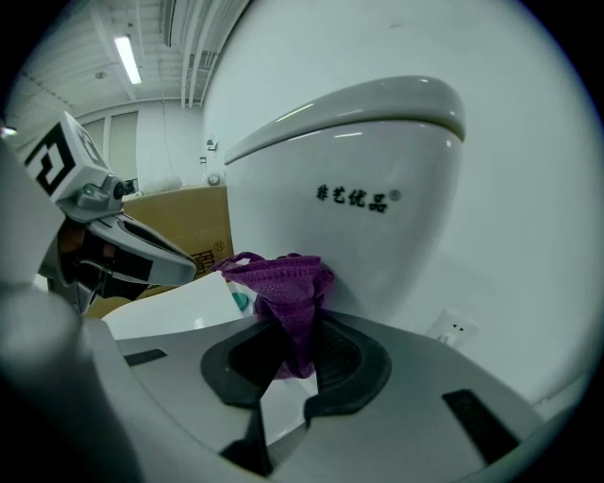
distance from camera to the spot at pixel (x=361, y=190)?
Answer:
about 6.9 centimeters
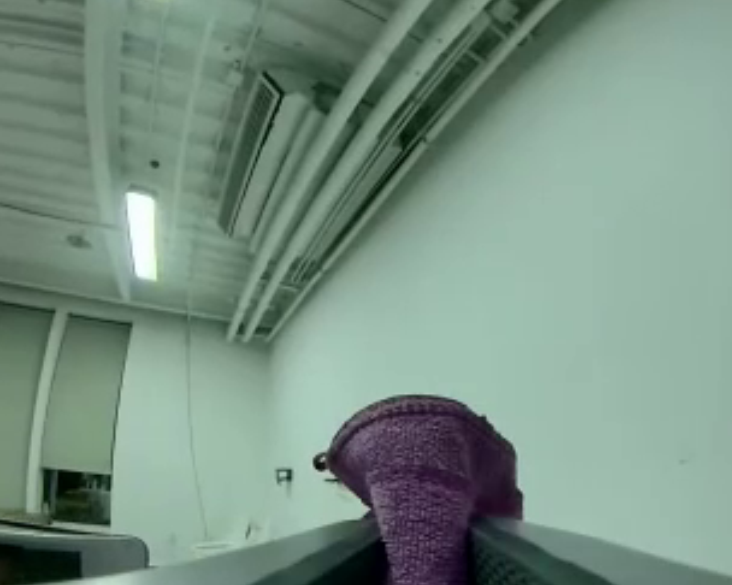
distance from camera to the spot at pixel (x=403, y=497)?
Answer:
about 8.6 centimeters
